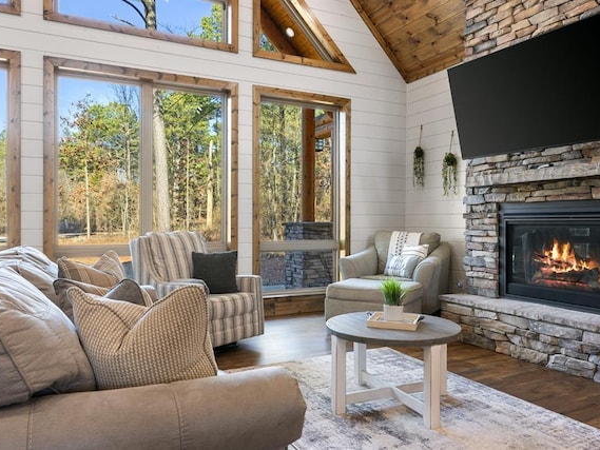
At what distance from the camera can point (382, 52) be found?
227 inches

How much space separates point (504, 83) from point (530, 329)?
1.85 m

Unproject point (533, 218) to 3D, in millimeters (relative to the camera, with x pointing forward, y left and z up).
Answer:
(3976, -1870, 51)

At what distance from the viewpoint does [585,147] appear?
3518 mm

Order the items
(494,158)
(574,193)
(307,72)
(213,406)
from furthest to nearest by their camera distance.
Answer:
(307,72) > (494,158) > (574,193) > (213,406)

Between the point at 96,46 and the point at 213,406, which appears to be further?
the point at 96,46

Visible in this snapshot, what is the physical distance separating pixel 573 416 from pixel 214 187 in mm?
3649

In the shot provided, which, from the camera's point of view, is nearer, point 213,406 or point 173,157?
point 213,406

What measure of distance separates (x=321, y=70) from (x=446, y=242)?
2.29 m

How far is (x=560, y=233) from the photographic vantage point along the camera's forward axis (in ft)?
12.6

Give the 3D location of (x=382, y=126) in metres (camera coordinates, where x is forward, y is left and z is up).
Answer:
(5.77, -0.96, 1.14)

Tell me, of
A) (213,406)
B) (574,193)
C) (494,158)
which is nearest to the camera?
(213,406)

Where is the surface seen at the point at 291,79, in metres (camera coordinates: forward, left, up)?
(5.26, 0.09, 1.54)

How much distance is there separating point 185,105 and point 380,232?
2.48m

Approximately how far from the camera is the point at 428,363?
243cm

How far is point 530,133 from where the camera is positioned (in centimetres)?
371

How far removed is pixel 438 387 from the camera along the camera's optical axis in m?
2.43

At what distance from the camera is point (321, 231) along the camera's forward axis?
563 centimetres

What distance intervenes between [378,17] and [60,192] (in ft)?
12.3

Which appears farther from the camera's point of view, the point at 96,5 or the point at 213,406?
the point at 96,5

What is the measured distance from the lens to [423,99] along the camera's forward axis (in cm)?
566

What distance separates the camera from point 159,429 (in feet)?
3.48

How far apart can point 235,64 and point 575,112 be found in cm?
309
